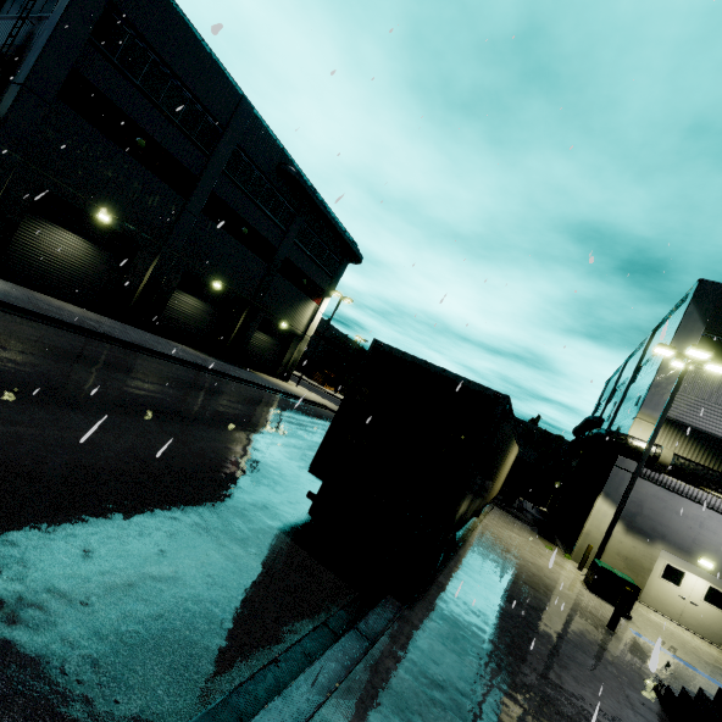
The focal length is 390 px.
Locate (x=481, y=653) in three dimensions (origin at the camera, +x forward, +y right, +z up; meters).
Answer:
(5.91, 1.85, -4.51)

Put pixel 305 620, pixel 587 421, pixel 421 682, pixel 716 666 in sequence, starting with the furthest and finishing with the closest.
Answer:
1. pixel 587 421
2. pixel 716 666
3. pixel 305 620
4. pixel 421 682

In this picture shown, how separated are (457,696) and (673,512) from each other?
18.2 m

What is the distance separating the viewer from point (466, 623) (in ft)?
21.7

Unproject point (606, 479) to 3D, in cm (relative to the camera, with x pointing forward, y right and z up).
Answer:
(1841, 1168, -567)

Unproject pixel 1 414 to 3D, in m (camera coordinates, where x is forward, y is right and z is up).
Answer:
(6.52, -6.00, -0.89)

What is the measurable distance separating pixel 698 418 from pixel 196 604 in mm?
21944

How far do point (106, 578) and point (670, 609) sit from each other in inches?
865

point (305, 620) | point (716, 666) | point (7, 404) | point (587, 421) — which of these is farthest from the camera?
point (587, 421)

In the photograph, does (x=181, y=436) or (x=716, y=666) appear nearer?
(x=181, y=436)

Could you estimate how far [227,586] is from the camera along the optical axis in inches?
198

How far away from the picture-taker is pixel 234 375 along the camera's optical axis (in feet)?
77.9

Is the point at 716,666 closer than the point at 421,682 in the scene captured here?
No

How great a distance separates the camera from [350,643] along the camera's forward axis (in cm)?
462

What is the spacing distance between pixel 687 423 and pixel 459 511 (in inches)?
675

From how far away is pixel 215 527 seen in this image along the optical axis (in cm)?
628

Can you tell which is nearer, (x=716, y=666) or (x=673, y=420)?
(x=716, y=666)

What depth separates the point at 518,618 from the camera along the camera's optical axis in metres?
7.98

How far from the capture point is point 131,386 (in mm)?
11808

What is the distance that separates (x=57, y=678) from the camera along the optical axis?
3001 mm

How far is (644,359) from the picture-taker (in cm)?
2556

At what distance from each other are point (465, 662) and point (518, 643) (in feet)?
6.94

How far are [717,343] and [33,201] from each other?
105 ft
